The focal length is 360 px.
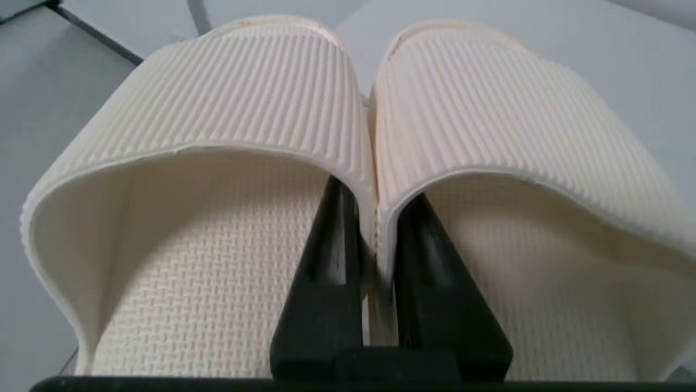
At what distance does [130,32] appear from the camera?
854mm

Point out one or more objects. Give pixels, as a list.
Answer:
- slippers (207, 120)
